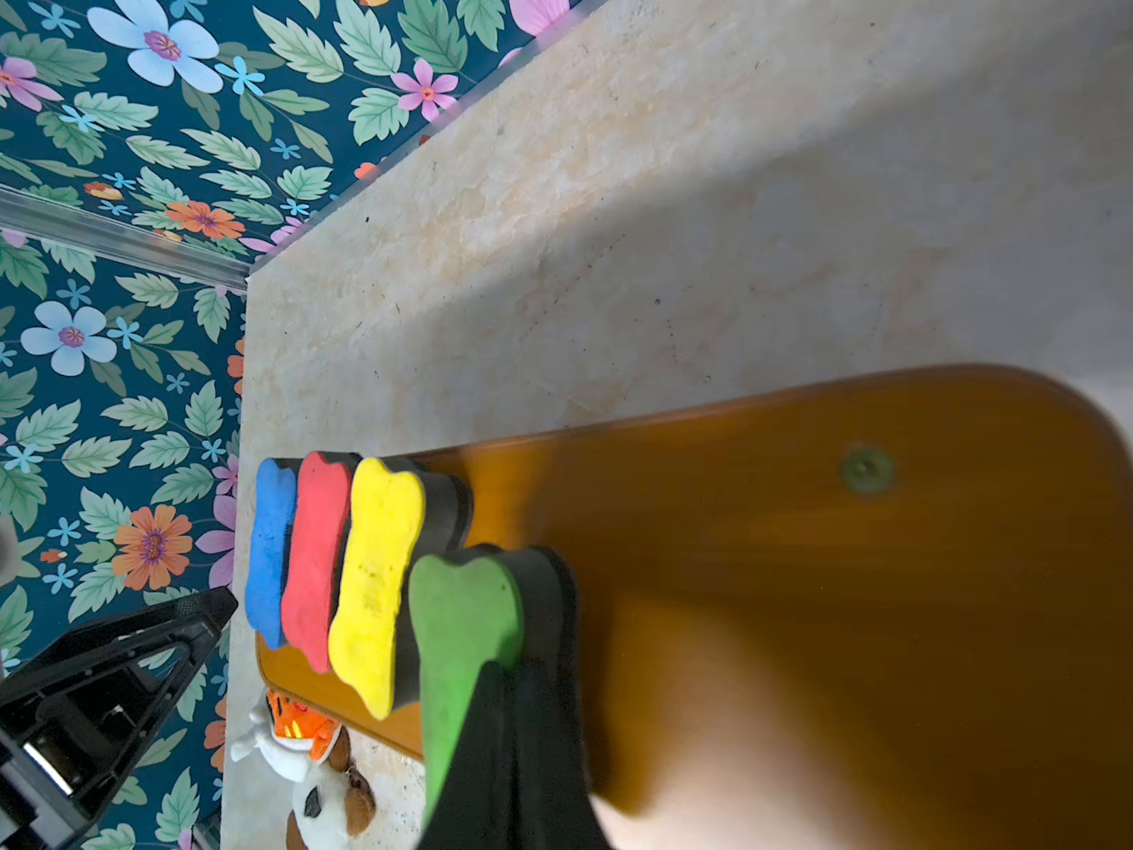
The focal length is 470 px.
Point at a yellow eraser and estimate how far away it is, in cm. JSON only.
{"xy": [385, 494], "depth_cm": 14.9}
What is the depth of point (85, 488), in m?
0.618
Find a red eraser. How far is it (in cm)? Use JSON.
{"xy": [328, 470], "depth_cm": 17.5}
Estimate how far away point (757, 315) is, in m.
0.237
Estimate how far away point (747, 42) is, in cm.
25.1
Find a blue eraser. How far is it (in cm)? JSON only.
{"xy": [276, 476], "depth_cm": 20.5}
